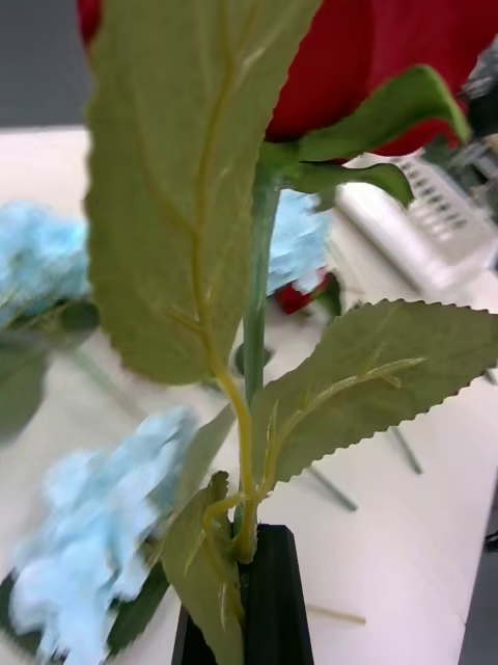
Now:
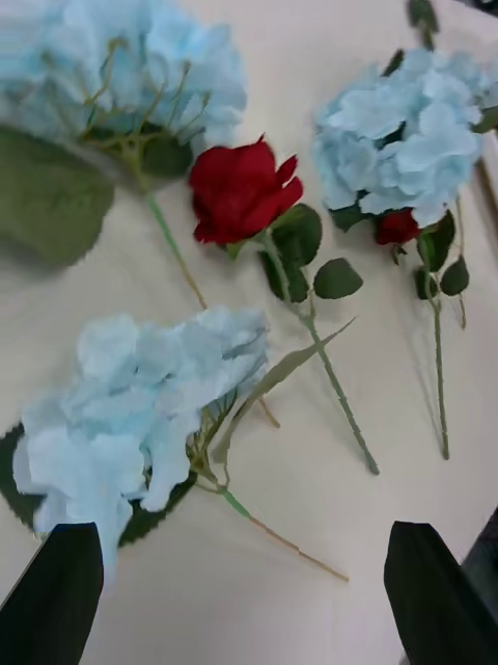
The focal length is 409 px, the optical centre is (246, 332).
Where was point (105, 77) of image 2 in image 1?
[12, 283]
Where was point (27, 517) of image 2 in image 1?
[30, 654]
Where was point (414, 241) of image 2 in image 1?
[319, 301]
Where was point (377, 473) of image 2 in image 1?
[354, 508]
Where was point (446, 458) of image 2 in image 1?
[420, 473]
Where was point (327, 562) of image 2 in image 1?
[334, 610]
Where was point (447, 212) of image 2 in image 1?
[331, 271]
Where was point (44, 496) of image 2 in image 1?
[41, 628]
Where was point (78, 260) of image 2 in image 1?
[29, 420]
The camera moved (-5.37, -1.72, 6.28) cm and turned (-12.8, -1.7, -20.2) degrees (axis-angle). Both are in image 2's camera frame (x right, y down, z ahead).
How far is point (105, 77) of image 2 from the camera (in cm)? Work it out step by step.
Same point in image 1: (12, 283)
Lens distortion: small
Corrected for the turn = (12, 283) rotated by (12.8, 1.7, 20.2) degrees = (60, 107)
Shift in x = 60 - 105 = -45 px
Pixels from centre = 60 - 246 = -186 px
Depth = (focal length * move right - pixels from centre * move ahead) / shift = (409 * (-5.37) - (-186) * 6.28) / (-45) = (-2196.33 - (-1168.08)) / (-45) = -1028.25 / (-45) = 22.9 cm
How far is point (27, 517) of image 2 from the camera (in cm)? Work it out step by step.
Same point in image 1: (30, 654)
Lens distortion: small
Corrected for the turn = (30, 654) rotated by (12.8, 1.7, 20.2) degrees = (-2, 448)
Shift in y = 448 - 517 = -69 px
Pixels from centre = 448 - 332 = 116 px
Depth = (focal length * move down - pixels from centre * move ahead) / shift = (409 * (-1.72) - 116 * 6.28) / (-69) = (-703.48 - 728.48) / (-69) = -1431.96 / (-69) = 20.8 cm
